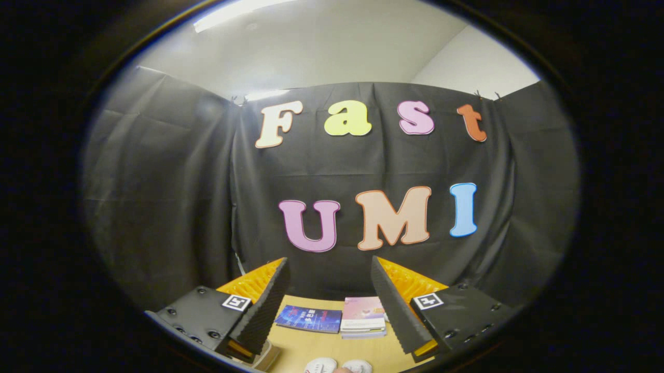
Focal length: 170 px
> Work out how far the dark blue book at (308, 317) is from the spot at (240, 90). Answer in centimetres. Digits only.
163.2
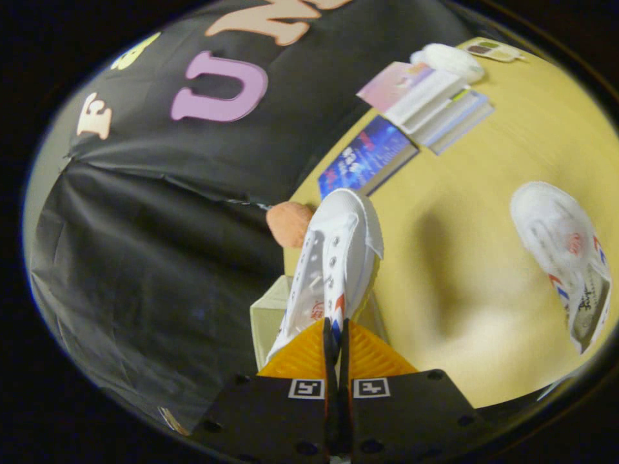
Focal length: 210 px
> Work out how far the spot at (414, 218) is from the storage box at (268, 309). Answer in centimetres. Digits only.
34.2
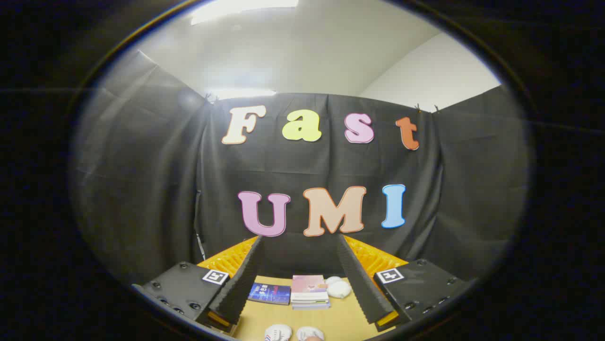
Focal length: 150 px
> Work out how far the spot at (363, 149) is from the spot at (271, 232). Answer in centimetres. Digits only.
77.7
